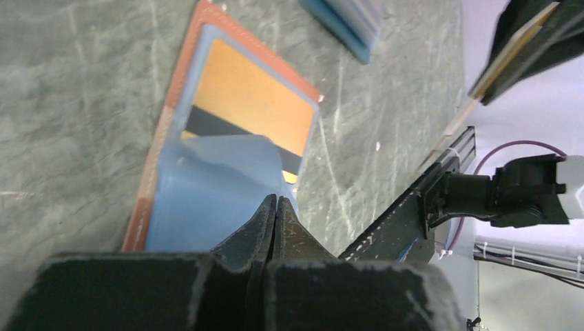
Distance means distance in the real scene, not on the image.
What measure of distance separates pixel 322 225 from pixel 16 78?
19.7 cm

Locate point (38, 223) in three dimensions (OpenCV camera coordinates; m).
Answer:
(-0.091, 0.020, 0.106)

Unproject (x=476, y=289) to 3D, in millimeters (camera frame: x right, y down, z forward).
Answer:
(481, 318, 765)

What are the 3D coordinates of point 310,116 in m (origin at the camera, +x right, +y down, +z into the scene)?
(0.015, -0.037, 0.221)

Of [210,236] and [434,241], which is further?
[434,241]

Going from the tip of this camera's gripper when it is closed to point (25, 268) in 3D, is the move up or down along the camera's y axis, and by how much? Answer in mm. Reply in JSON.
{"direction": "down", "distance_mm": 18}

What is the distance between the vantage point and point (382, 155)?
31.6 centimetres

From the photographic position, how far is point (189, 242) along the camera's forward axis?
15.0 centimetres

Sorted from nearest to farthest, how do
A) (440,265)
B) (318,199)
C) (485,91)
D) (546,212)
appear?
1. (485,91)
2. (318,199)
3. (546,212)
4. (440,265)

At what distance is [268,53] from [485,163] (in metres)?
0.686

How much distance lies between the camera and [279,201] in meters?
0.135

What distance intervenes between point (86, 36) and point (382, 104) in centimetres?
26.5

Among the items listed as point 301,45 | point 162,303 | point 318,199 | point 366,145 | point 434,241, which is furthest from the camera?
point 434,241

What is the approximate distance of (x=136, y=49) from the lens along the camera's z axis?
0.421 ft

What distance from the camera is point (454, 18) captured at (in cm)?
52.6

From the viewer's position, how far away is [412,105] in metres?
0.376

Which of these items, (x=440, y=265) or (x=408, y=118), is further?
(x=440, y=265)

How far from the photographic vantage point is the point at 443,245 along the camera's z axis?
0.494m

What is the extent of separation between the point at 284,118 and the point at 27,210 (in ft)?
0.454

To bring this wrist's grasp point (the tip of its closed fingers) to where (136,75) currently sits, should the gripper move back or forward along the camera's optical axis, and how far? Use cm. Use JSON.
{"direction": "back", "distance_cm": 2.0}

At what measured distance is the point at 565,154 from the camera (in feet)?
1.921

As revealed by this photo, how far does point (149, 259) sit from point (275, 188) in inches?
6.26

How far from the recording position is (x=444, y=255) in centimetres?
48.9

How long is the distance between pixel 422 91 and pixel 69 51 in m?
0.399

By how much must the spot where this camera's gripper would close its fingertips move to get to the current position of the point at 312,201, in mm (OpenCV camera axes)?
(22, 9, 77)

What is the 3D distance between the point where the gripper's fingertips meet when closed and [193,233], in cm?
4.7
